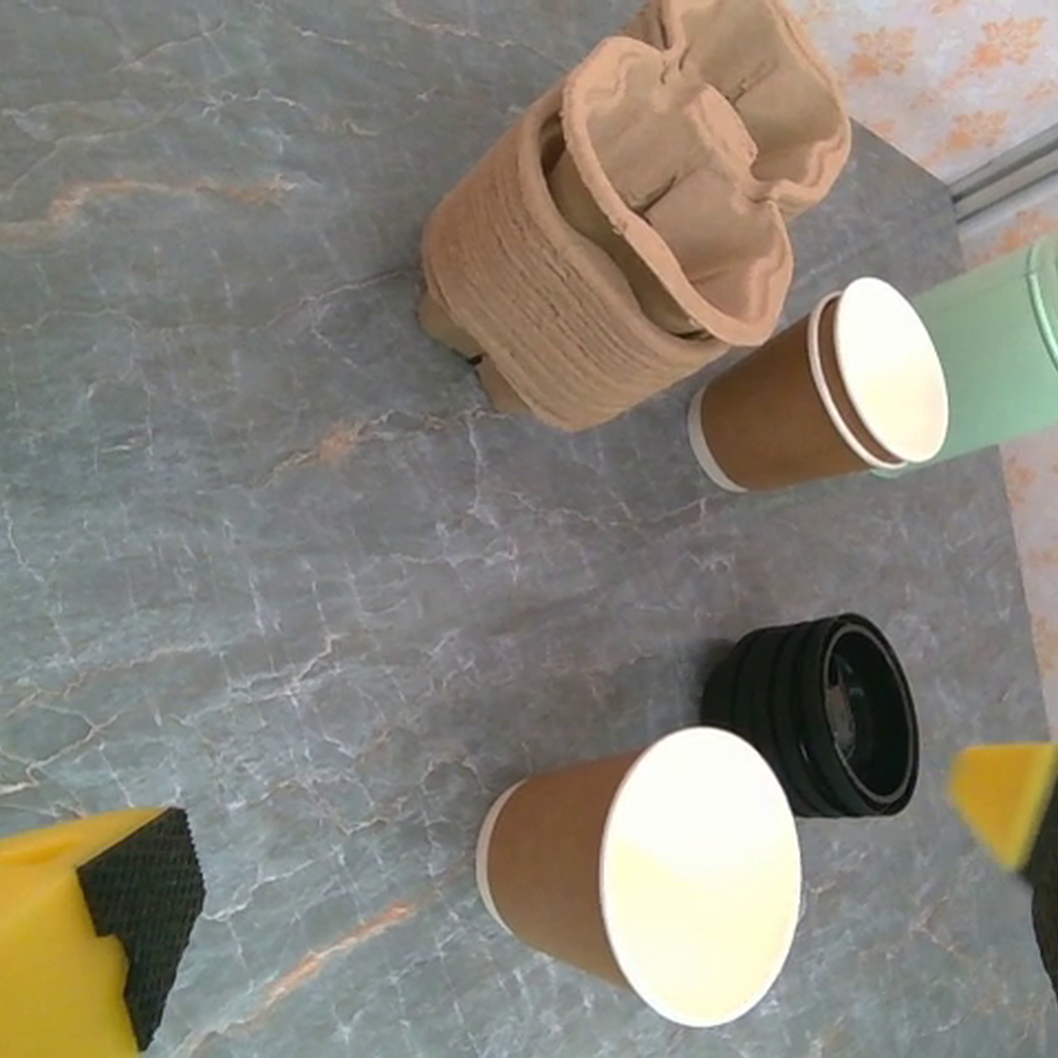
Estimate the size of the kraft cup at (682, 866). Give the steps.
Physical size: about 10.6 cm
Edge pixels: (523, 782), (793, 926)
Size in the image = sqrt((793 - 523)^2 + (926 - 782)^2) = 306 px
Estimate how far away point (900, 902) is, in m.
0.481
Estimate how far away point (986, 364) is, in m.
0.473
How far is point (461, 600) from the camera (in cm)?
34.2
